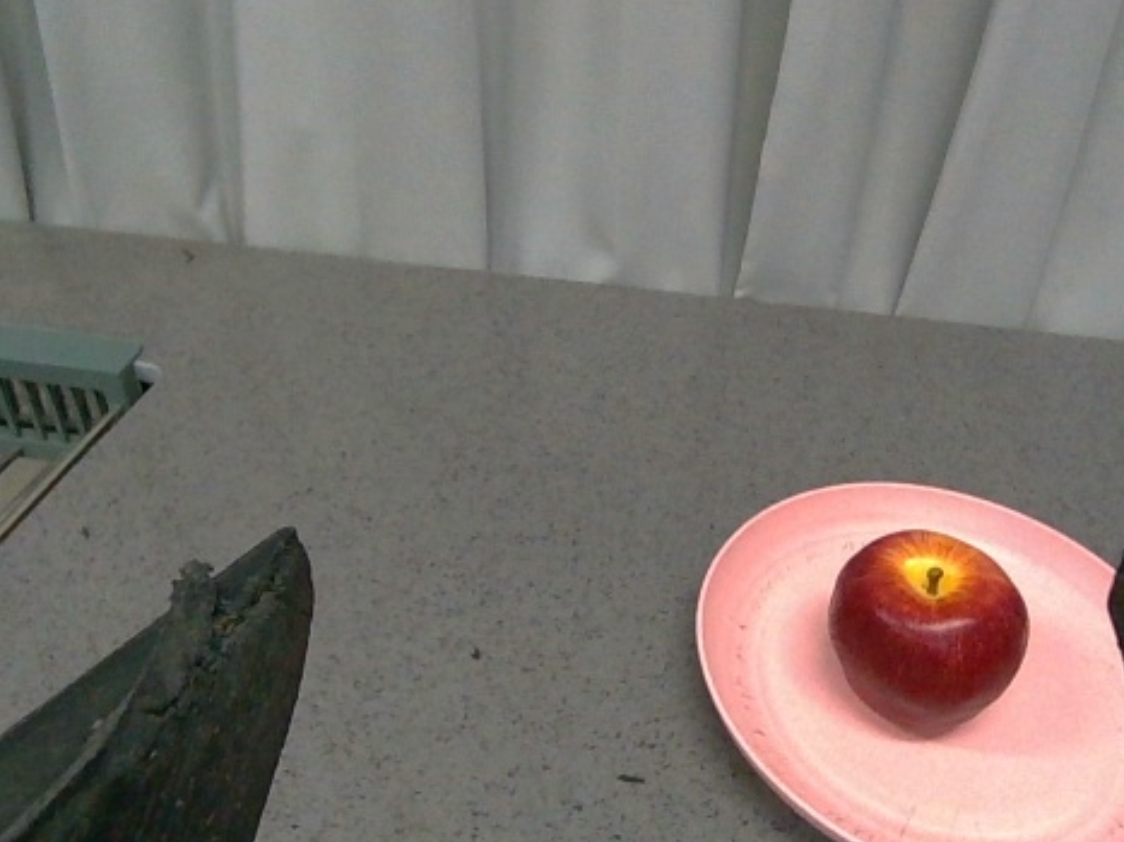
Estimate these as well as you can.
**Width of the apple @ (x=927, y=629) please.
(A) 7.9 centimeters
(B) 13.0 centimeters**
(A)

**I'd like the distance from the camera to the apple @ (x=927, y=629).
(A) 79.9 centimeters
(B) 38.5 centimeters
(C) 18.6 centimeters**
(B)

